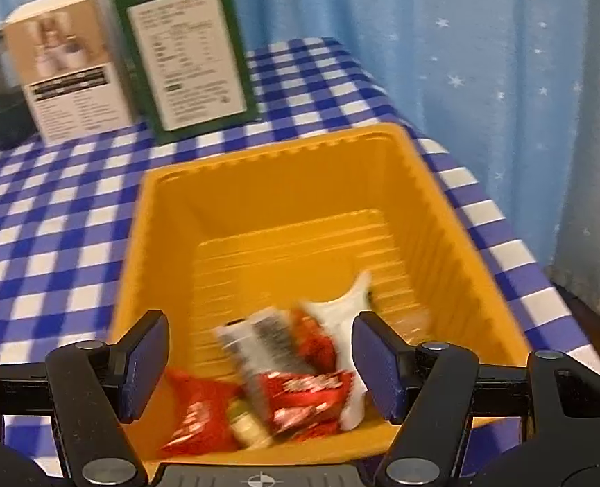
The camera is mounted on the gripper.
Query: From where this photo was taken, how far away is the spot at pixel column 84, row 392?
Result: 7.6 cm.
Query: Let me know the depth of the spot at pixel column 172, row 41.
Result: 50.3 cm.
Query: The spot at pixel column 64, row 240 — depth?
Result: 46.2 cm.
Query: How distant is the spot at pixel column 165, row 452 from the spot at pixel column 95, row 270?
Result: 22.1 cm.
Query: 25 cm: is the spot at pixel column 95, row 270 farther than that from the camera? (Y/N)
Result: Y.
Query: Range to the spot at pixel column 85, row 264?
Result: 43.0 cm.
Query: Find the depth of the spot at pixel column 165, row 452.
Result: 25.1 cm.
